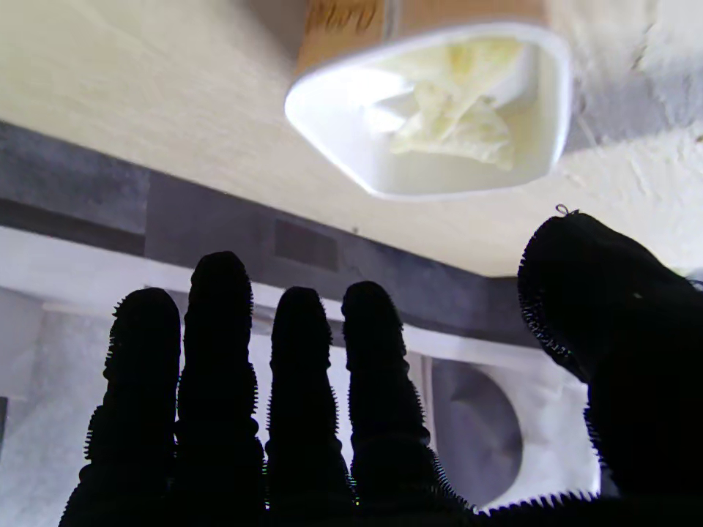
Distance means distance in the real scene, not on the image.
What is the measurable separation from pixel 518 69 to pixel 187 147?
27.1cm

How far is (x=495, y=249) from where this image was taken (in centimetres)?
72.5

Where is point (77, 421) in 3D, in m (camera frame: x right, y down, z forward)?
(-0.237, 0.137, 0.324)

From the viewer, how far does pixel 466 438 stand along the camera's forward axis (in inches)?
36.95

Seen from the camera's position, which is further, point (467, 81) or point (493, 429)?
point (493, 429)

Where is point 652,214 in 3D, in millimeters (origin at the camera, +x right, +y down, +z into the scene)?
(349, -57, 496)

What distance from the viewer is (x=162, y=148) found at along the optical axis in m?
0.357

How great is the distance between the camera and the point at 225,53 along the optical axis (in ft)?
0.747

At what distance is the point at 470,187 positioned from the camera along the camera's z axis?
11.44 inches

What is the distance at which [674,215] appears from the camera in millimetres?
499

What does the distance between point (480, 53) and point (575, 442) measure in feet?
3.615

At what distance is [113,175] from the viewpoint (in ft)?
1.217

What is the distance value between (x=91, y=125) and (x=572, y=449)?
1197 mm

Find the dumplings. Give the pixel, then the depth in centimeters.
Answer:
(457, 121), 27.7 centimeters

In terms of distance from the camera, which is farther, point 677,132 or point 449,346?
point 449,346

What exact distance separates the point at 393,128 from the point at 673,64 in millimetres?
157

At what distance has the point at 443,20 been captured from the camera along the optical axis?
0.143 metres

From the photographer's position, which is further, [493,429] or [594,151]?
[493,429]
